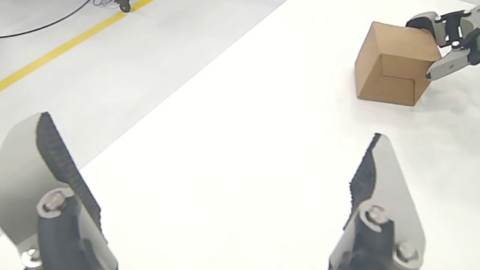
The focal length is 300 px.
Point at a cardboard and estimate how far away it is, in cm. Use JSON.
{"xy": [394, 59], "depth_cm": 36.8}
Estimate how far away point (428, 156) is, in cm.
36.0
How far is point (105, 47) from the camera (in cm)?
173.2
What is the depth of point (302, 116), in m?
0.415
